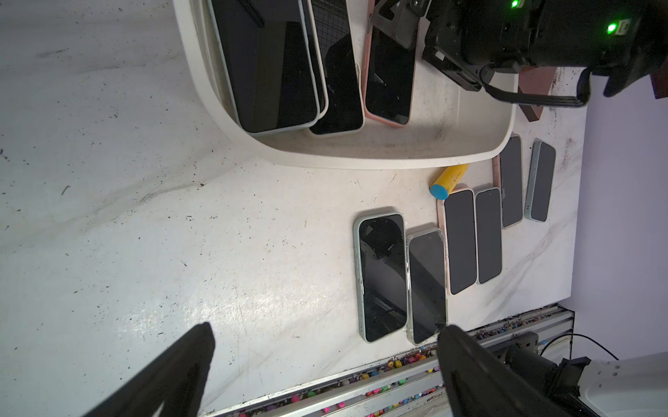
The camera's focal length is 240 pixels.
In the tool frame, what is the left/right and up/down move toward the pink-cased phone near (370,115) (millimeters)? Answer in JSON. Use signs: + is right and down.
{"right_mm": 49, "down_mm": -52}
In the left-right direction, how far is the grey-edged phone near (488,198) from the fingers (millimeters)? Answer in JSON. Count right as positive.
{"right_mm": 271}
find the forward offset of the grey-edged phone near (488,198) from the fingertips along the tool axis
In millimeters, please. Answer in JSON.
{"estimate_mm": 297}
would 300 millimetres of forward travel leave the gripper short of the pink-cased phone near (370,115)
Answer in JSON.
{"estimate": false}
